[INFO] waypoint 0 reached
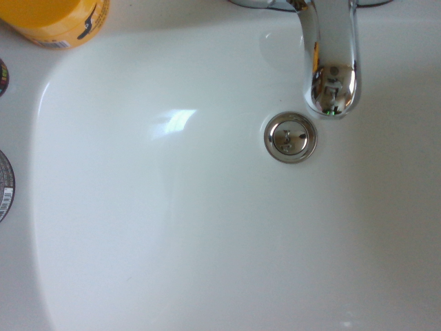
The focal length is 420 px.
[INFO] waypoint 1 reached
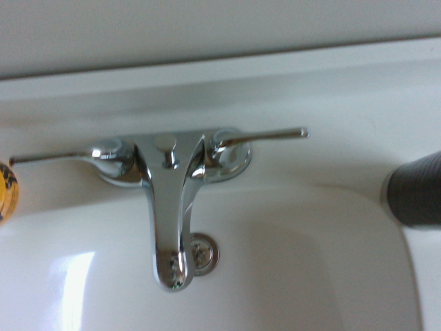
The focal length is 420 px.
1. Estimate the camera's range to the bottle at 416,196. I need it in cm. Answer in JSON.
{"value_cm": 33.2}
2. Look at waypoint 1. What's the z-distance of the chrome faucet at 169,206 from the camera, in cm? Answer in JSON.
{"value_cm": 32.0}
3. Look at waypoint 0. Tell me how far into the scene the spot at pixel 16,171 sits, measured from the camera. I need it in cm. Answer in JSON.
{"value_cm": 29.7}
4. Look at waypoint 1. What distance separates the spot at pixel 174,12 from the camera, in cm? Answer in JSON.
{"value_cm": 30.4}
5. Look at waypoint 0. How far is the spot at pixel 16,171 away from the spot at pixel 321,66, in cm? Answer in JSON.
{"value_cm": 21.8}
